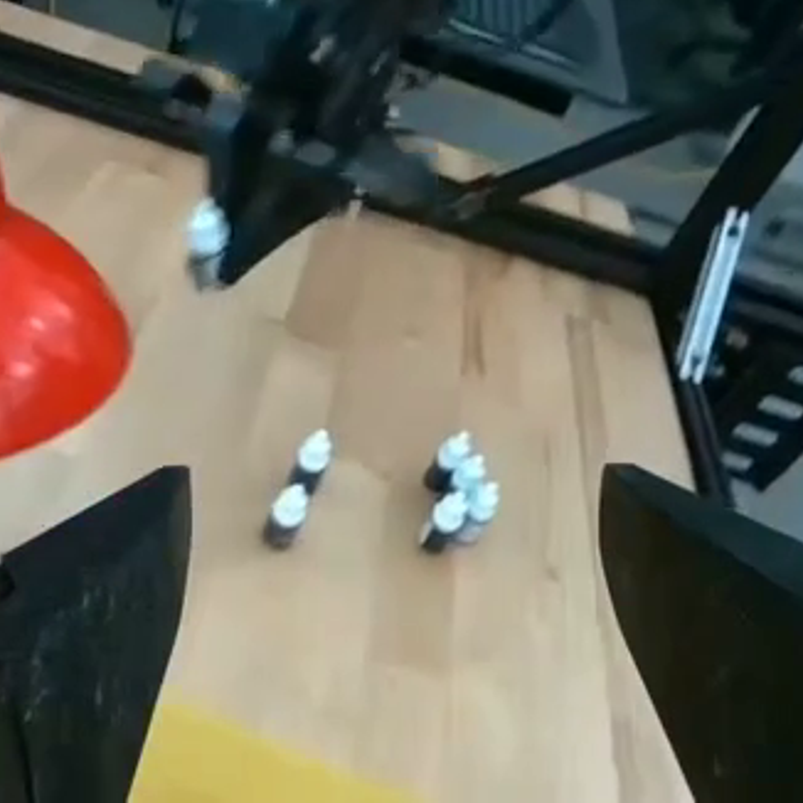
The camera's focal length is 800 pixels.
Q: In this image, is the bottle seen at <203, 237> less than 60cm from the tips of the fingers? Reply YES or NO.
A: YES
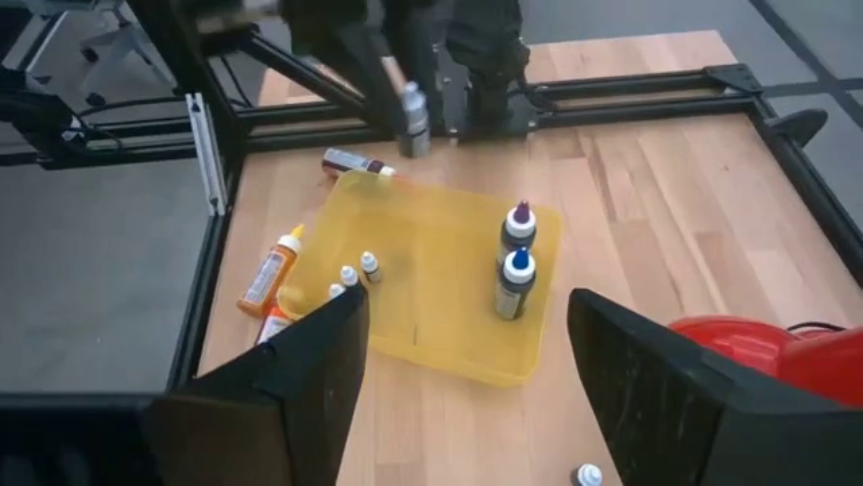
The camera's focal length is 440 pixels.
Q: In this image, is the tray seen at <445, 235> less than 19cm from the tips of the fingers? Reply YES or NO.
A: NO
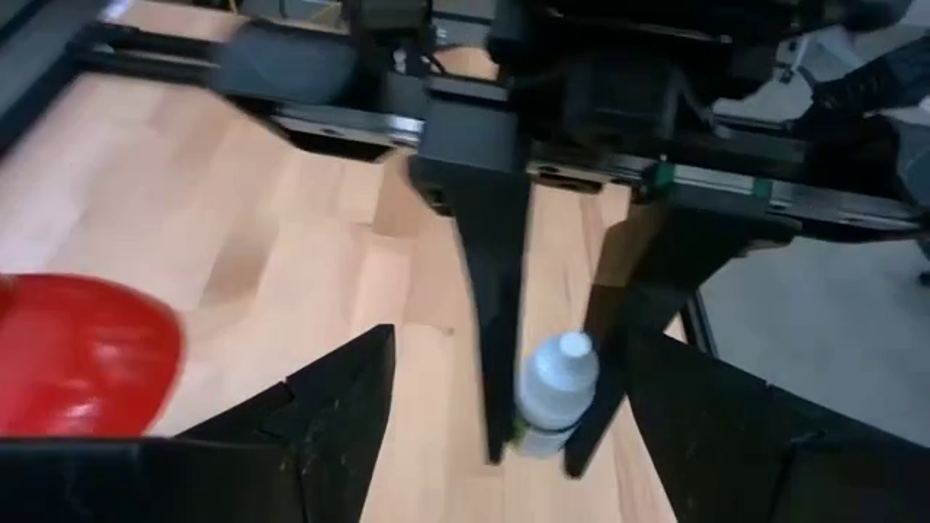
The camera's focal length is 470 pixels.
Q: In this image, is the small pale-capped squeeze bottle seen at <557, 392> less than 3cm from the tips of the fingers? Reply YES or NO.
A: YES
